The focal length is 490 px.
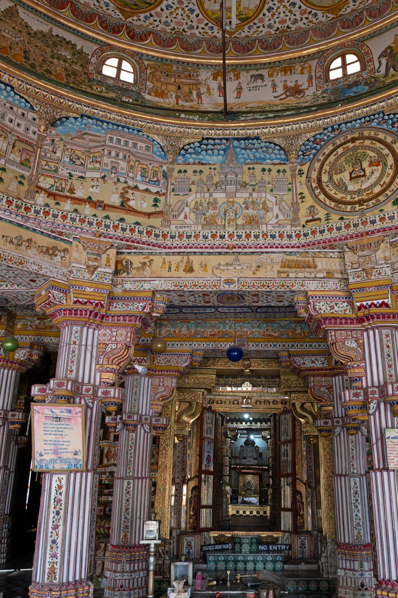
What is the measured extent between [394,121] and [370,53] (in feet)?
4.00

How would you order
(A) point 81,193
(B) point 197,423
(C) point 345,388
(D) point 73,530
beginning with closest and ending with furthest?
(D) point 73,530 < (A) point 81,193 < (C) point 345,388 < (B) point 197,423

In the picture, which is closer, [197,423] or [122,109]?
[122,109]

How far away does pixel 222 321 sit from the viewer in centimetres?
1095

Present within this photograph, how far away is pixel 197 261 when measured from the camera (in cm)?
791

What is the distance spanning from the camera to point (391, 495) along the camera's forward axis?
6526 mm

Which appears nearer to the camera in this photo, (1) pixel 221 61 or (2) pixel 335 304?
(2) pixel 335 304

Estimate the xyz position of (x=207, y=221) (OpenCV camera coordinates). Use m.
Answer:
(0.16, -1.22, 8.10)

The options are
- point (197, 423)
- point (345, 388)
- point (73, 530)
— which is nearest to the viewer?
point (73, 530)

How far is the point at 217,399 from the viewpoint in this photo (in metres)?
14.6

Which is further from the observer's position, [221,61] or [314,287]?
[221,61]

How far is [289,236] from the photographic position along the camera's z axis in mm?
7826

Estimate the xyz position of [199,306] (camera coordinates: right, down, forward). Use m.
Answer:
(0.03, 0.19, 10.37)

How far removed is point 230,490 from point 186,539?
208 inches

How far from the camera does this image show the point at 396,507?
643 cm

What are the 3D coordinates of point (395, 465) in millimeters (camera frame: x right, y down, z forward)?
(2804, 2360, 6570)

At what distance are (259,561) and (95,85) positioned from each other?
10.8m

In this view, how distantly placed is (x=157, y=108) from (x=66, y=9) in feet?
6.29

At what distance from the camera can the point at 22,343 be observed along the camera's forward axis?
35.7ft

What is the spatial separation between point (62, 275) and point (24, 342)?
3.88 m

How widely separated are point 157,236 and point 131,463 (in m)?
5.29

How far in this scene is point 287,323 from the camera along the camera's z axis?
421 inches

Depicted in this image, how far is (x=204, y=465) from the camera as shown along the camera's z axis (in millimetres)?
14047
